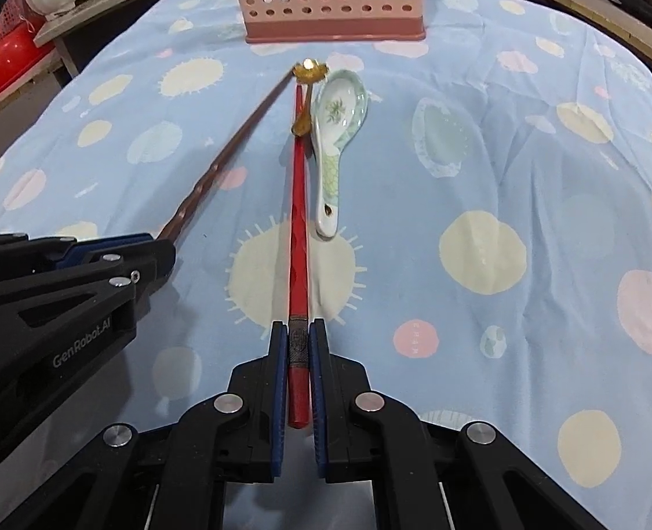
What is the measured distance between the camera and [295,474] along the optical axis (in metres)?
0.118

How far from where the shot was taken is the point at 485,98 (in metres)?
0.227

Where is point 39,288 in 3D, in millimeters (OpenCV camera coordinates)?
(-73, 7, 71)

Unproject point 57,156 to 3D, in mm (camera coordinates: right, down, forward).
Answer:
(-236, -93, 242)

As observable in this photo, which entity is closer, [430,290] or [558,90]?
[430,290]

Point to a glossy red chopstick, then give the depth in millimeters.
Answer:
[298, 215], 177 millimeters

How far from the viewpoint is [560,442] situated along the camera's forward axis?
0.112 m

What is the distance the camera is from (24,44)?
18.17 inches

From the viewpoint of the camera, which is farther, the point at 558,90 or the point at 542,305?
the point at 558,90

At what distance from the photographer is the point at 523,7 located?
31.4 centimetres

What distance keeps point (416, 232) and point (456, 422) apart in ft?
0.303

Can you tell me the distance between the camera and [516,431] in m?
0.119

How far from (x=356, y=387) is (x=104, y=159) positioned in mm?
258

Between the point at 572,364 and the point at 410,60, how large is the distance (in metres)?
0.259

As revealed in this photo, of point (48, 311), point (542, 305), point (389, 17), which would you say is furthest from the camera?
point (389, 17)

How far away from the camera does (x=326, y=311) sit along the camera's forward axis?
0.157 metres

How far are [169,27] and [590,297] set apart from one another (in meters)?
0.523

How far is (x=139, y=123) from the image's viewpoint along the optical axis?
254mm
